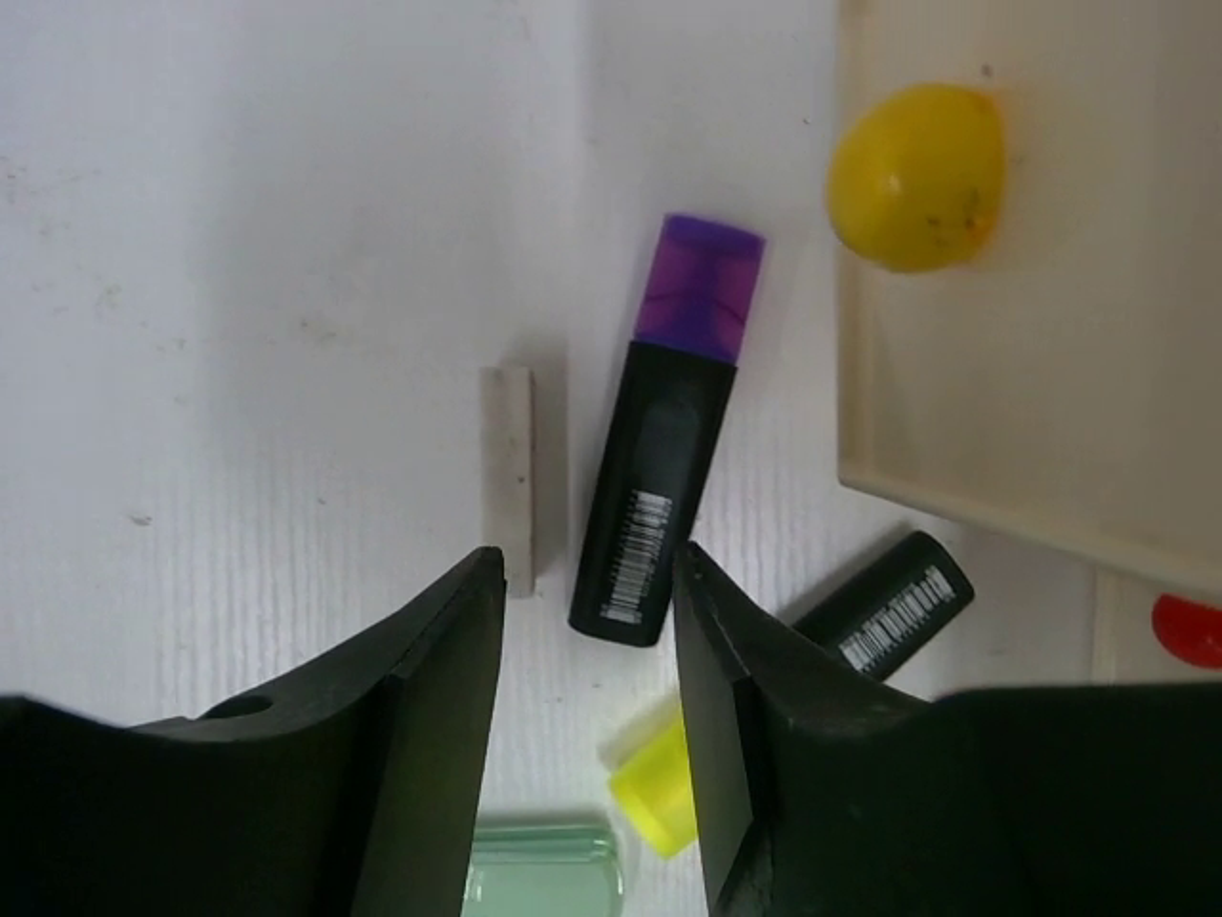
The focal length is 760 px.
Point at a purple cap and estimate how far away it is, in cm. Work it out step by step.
Location: (707, 262)
Edge pixels: (685, 350), (715, 224)
Size in the image = sqrt((715 - 685)^2 + (350 - 224)^2) = 130 px
Physical size ≈ 3.1 cm
Depth = focal length * physical size / size in the image = 760 * 3.1 / 130 = 18.1 cm
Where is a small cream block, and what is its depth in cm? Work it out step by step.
Location: (506, 400)
Edge pixels: (505, 367), (509, 596)
Size in the image = sqrt((509 - 505)^2 + (596 - 367)^2) = 229 px
Physical size ≈ 5.3 cm
Depth = focal length * physical size / size in the image = 760 * 5.3 / 229 = 17.6 cm
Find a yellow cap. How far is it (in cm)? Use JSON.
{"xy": [652, 788], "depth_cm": 18.7}
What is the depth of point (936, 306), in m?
0.08
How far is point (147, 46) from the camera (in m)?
0.18
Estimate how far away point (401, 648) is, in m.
0.09
